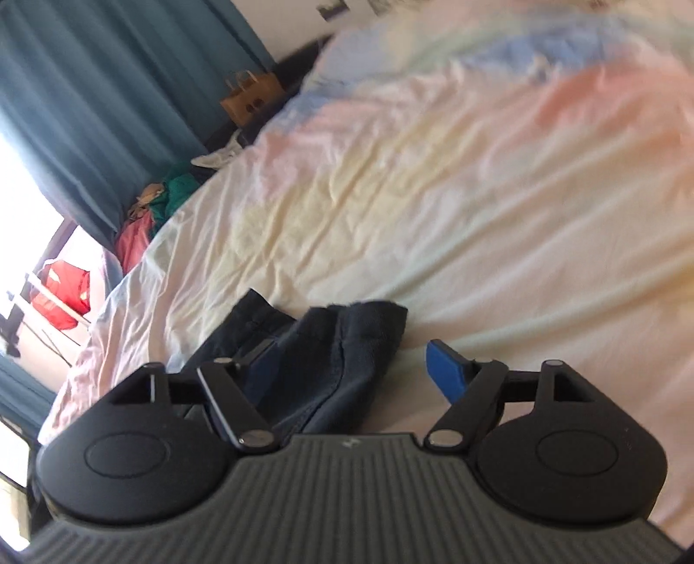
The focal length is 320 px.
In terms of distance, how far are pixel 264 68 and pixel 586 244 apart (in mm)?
1928

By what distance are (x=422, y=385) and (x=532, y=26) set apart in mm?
640

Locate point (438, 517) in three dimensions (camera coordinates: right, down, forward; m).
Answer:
(0.012, 0.036, 0.036)

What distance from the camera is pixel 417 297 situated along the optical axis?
0.261m

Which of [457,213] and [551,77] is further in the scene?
[551,77]

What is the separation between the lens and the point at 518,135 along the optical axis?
30.7 cm

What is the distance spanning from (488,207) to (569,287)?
4.54 inches

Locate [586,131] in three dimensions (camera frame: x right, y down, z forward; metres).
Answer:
(0.241, -0.143, 0.248)

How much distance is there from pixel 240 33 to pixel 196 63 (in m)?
0.329

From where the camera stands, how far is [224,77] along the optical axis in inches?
57.62

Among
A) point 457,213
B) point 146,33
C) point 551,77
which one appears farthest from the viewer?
point 146,33

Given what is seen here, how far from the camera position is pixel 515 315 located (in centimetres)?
19.5

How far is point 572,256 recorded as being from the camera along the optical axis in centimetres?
19.4

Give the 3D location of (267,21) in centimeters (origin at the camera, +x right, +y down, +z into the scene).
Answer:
(-51.5, -148.3, 147.2)

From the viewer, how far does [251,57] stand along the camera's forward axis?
1514mm

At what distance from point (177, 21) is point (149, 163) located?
850mm

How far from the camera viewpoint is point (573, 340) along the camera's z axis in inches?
6.31

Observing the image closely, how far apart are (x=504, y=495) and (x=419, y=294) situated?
226 mm

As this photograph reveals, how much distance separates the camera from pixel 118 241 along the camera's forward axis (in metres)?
1.203

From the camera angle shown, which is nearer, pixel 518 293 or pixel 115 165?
pixel 518 293

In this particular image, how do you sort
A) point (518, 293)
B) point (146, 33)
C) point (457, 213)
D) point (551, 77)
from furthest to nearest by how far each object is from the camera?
point (146, 33), point (551, 77), point (457, 213), point (518, 293)

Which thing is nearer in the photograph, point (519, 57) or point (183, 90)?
point (519, 57)

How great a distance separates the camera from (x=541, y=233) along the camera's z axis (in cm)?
22.1
